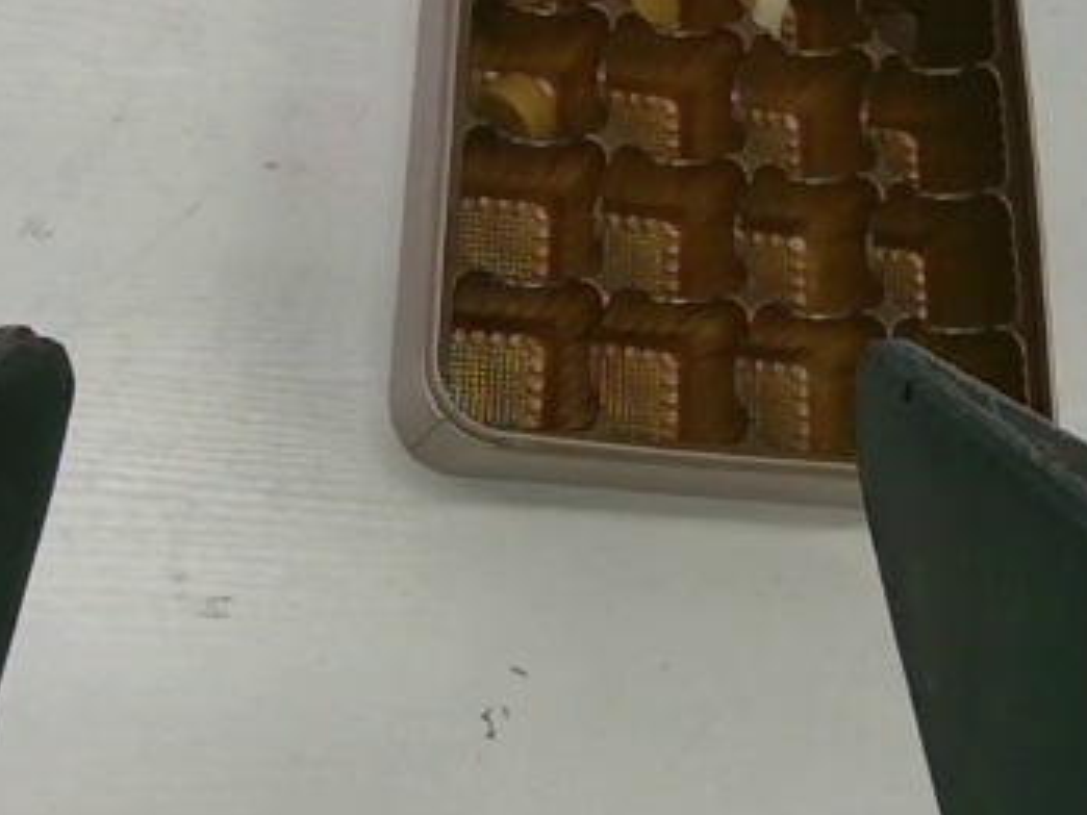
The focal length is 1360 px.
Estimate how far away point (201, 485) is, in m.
0.38
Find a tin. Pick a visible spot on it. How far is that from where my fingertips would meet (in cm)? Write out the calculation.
Where the fingertips would meet: at (451, 367), depth ≈ 14.9 cm
Tin: at (435, 257), depth ≈ 36.9 cm
Ahead = object depth - fingertip depth = 36.9 - 14.9 = 22.0 cm
Right of the fingertips ≈ -1.2 cm
Down from the fingertips ≈ -0.5 cm
Straight-line distance = √(ahead² + right² + down²) = √(22.0² + (-1.2)² + (-0.5)²) = 22.0 cm
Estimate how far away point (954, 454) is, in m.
0.12
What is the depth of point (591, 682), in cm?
38.7
